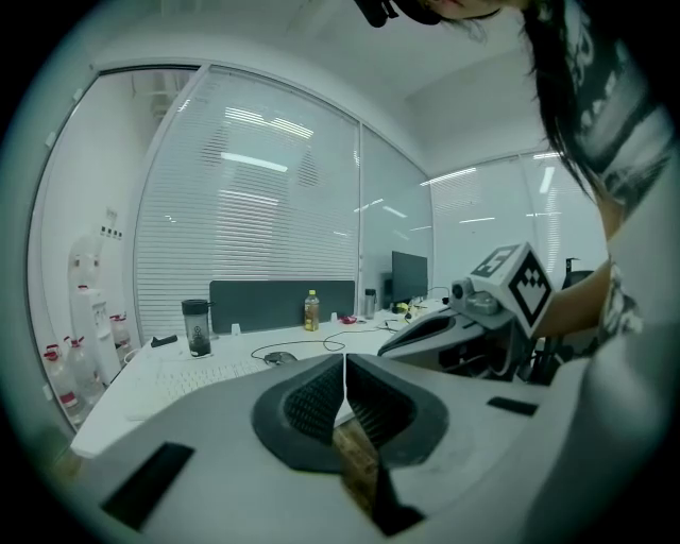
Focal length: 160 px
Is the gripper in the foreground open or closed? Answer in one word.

Closed

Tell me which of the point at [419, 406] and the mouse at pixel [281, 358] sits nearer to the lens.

The point at [419, 406].

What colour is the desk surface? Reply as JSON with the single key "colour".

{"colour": "white"}

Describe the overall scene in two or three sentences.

The view shows an office with a white desk against glass partitions fitted with blinds. On the desk are a keyboard, a mouse, a dark tumbler, a bottle with a yellow cap and a monitor, and several large clear bottles stand on the floor to the left. A person in a patterned black and white top is at the right, near a second gripper device carrying a cube with black and white markers.

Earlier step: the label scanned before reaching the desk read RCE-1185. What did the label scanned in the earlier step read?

It read RCE-1185.

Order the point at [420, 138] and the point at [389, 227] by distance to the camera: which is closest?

The point at [389, 227].

